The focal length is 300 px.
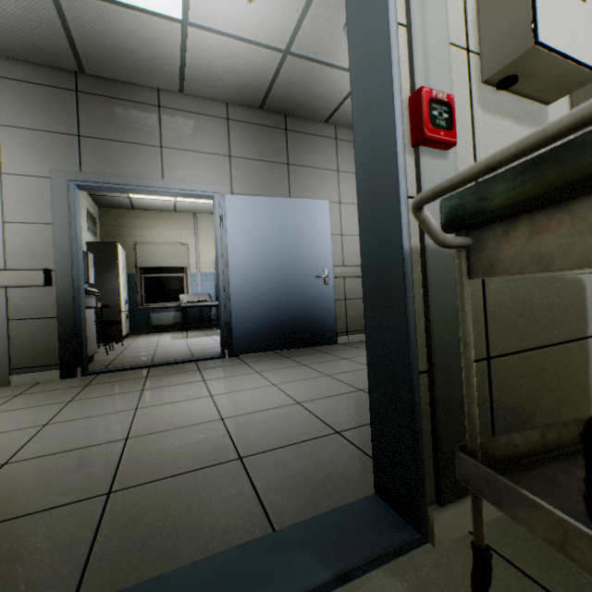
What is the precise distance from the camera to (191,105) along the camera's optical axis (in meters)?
3.69

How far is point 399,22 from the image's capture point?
2.73 feet

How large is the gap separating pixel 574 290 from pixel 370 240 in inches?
34.3

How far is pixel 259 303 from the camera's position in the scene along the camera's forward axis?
381 cm

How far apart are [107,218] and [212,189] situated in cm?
546

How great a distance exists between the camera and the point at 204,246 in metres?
8.53

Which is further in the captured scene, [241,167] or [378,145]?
[241,167]

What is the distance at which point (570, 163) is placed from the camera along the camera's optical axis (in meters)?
0.44

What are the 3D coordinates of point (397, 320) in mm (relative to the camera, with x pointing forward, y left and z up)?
(853, -292, -71)

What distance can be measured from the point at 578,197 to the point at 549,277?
31.1 inches

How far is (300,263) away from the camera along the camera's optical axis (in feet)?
13.1

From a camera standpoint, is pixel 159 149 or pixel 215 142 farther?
pixel 215 142

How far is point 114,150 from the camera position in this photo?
3344mm

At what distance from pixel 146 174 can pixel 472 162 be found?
357 cm

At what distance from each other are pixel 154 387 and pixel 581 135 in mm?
2882

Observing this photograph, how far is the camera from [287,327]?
12.8ft

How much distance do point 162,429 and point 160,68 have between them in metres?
3.67

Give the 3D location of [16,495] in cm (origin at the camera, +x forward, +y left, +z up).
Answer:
(114, 108, -77)

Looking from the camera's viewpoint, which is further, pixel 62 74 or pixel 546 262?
pixel 62 74

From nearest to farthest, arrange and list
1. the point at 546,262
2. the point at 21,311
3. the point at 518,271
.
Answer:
the point at 546,262 < the point at 518,271 < the point at 21,311

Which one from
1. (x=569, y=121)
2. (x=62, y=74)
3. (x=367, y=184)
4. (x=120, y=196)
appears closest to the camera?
(x=569, y=121)

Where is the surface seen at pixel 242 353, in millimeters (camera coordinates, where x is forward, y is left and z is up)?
(3729, 670, -728)

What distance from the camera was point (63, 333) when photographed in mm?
3086
